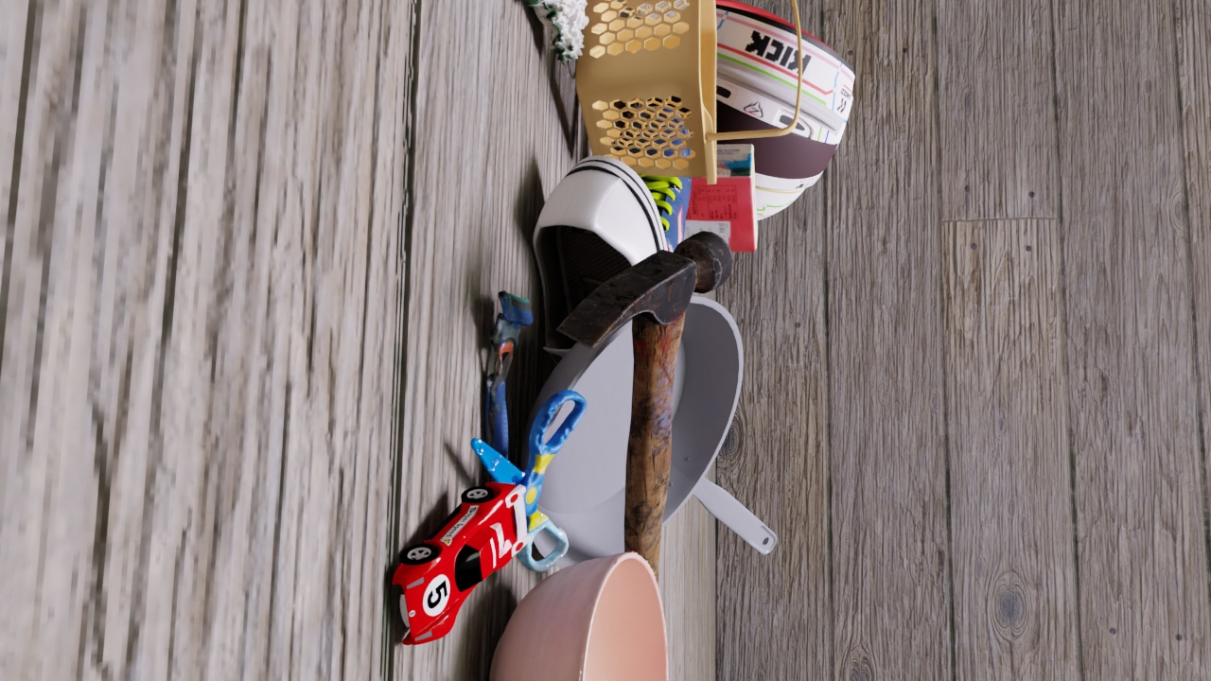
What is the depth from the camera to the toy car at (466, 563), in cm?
39.8
